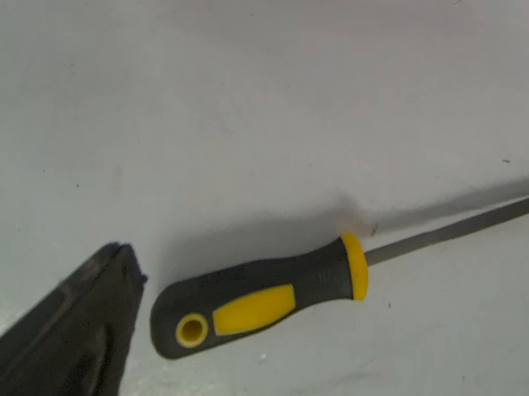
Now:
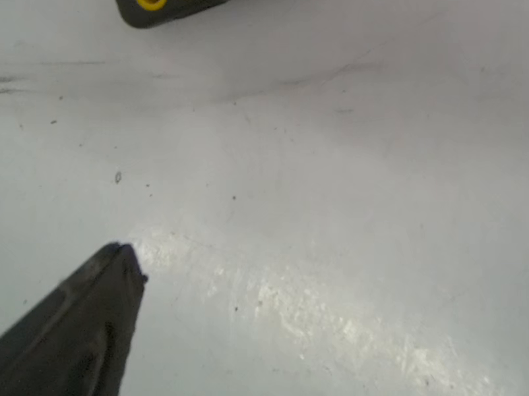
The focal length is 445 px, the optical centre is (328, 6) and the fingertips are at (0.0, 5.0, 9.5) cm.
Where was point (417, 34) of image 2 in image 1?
[415, 345]
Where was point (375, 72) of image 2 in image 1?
[376, 381]
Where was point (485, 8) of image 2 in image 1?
[473, 323]
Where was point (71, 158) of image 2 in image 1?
out of view
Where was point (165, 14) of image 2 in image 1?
[200, 348]
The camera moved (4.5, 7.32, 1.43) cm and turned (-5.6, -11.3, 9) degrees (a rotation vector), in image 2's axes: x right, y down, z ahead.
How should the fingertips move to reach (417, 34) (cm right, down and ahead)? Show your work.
Match in image 1: (415, 345)
Lens distortion: small, but non-square pixels can throw off triangulation
Estimated depth ~ 12.8 cm
Right of the camera = (x - centre x) * depth / focal length = (417 - 328) * 12.8 / 445 = 2.6 cm
Down from the camera = (y - centre y) * depth / focal length = (34 - 6) * 12.8 / 445 = 0.8 cm
From the fingertips = (right, down, depth) - fingertips = (2.6, 0.8, 12.8) - (0.0, 5.0, 9.5) = (2.6, -4.2, 3.3) cm
Would the fingertips close on that exact spot? no
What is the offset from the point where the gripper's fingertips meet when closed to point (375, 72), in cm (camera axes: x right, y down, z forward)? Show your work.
Match in image 1: (376, 381)
Lens distortion: small, but non-square pixels can throw off triangulation
Estimated depth ~ 12.9 cm
Right of the camera = (x - centre x) * depth / focal length = (375 - 328) * 12.9 / 445 = 1.4 cm
Down from the camera = (y - centre y) * depth / focal length = (72 - 6) * 12.9 / 445 = 1.9 cm
From the fingertips = (right, down, depth) - fingertips = (1.4, 1.9, 12.9) - (0.0, 5.0, 9.5) = (1.4, -3.1, 3.4) cm
Would the fingertips close on that exact spot? no
